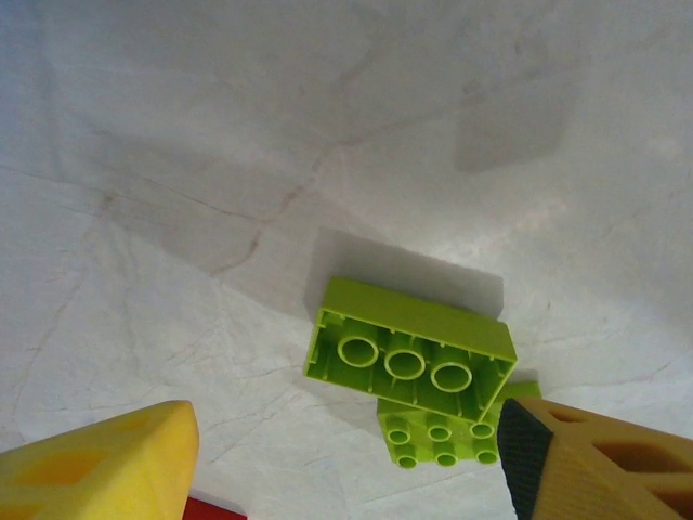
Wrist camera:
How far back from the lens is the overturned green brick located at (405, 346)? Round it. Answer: That's 14 cm.
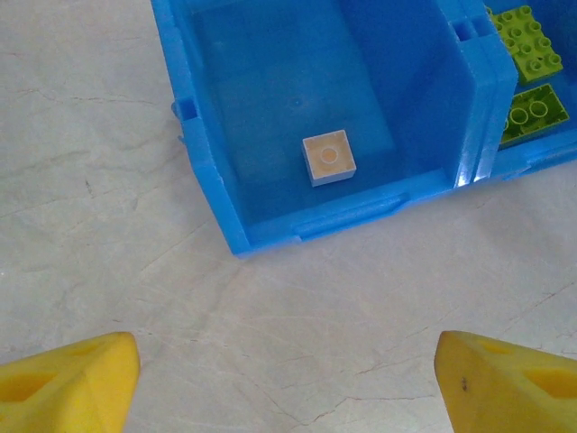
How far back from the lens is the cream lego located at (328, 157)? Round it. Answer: That's 25 cm.
